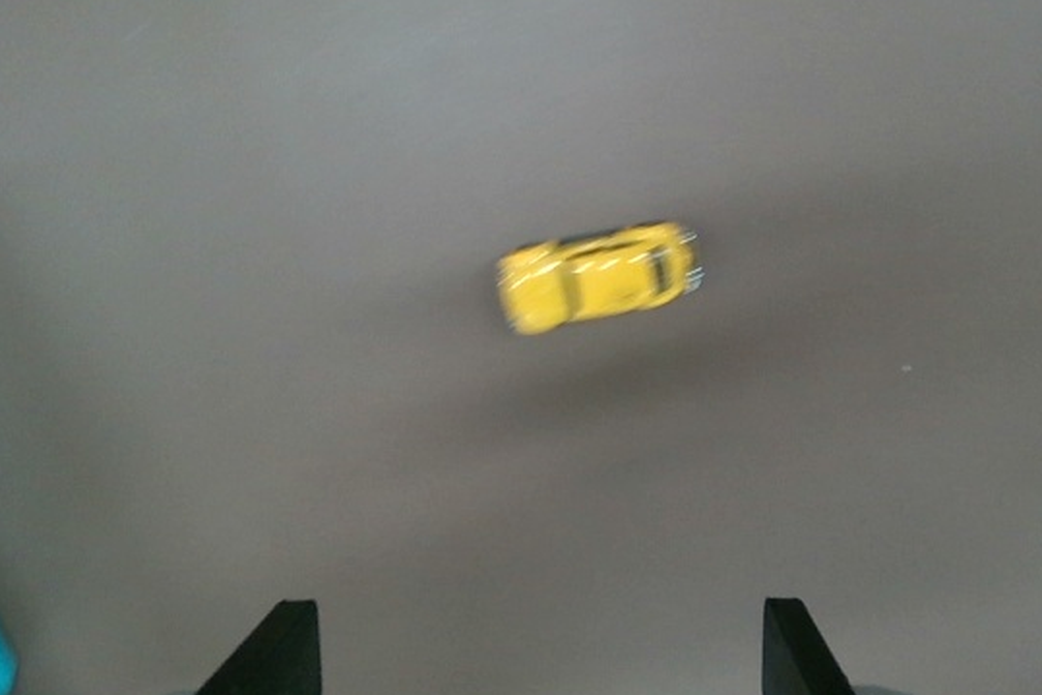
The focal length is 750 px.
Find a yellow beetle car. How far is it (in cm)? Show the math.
Location: (612, 271)
Edge pixels: (590, 232), (607, 315)
Size in pixels = √((607 - 590)² + (315 - 232)²) = 85 px
Real size ≈ 4.9 cm
Depth = focal length × real size / size in pixels = 750 × 4.9 / 85 = 43.2 cm
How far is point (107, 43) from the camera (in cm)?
38.3
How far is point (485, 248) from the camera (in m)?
0.427
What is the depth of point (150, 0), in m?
0.379
